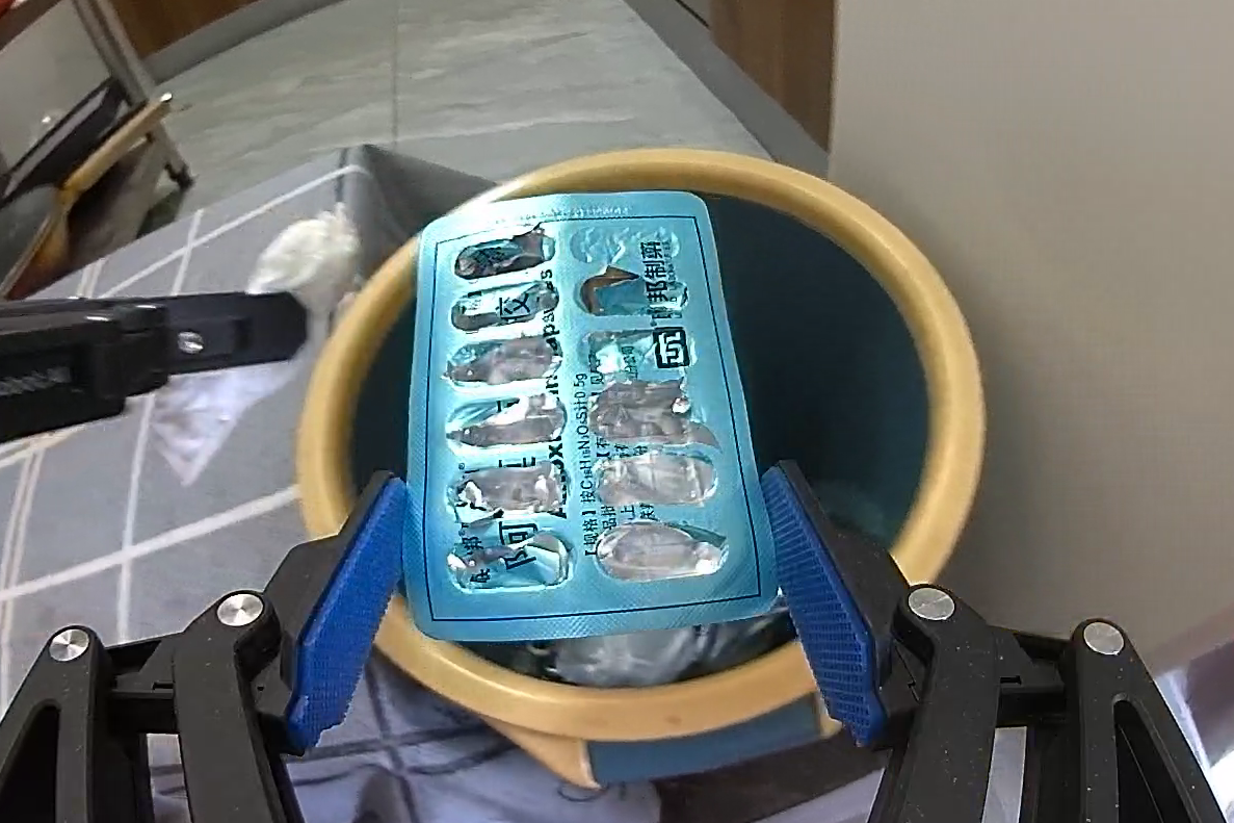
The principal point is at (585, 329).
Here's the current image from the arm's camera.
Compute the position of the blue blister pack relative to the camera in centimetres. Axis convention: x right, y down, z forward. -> -0.1, 3.0, 11.1
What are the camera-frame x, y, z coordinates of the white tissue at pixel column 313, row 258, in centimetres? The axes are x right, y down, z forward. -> -7.5, -1.7, 16.4
